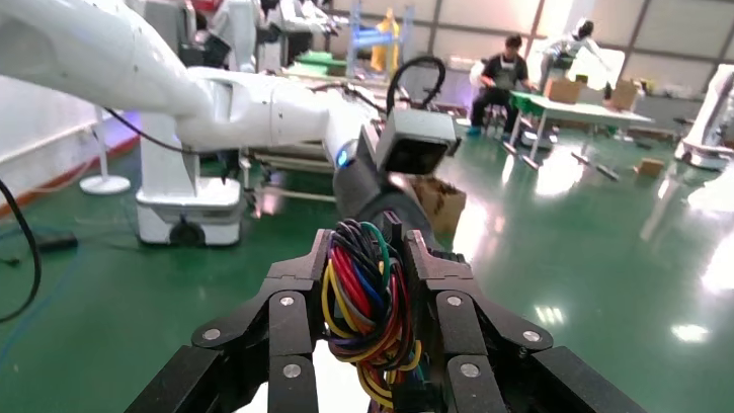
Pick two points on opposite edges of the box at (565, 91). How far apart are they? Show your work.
True span ≈ 40.0 cm
Edges: (546, 87), (579, 94)
Span in pixels = sqrt((579 - 546)^2 + (94 - 87)^2) = 34 px
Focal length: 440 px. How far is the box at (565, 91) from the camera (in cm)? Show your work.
Depth = focal length * true span / span in pixels = 440 * 40.0 / 34 = 517.6 cm
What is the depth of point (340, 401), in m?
0.82
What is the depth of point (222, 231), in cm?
267.8
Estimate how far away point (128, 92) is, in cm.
47.2
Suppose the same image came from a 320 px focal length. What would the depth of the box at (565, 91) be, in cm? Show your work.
Depth = focal length * true span / span in pixels = 320 * 40.0 / 34 = 376.5 cm
